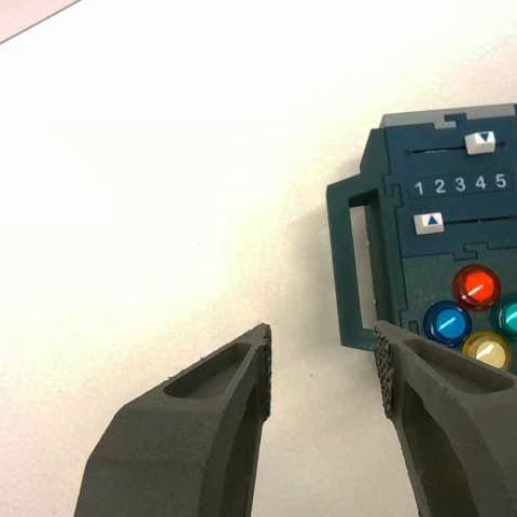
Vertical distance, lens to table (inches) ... 16.2
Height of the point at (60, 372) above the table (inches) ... 0.0
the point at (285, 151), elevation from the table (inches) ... 0.0
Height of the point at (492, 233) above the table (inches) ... 3.4
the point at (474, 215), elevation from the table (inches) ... 3.4
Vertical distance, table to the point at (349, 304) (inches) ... 3.4
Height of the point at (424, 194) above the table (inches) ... 3.4
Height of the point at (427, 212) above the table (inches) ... 3.4
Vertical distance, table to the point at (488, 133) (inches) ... 3.9
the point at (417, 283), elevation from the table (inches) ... 3.4
